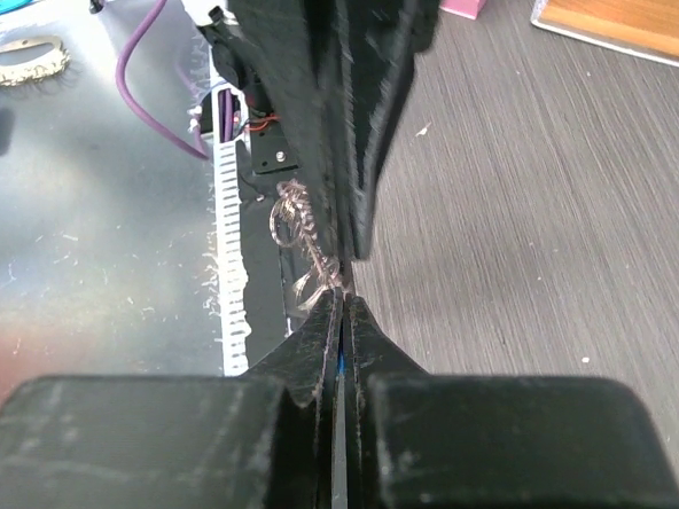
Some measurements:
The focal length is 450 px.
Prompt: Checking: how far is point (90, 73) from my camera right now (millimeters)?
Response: about 612 millimeters

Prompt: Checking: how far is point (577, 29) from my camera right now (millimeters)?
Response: about 481 millimeters

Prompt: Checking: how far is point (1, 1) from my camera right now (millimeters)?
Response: about 702 millimeters

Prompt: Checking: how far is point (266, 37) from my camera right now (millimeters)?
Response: about 115 millimeters

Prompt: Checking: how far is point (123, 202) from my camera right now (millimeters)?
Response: about 529 millimeters

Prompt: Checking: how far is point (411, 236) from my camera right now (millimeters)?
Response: about 449 millimeters

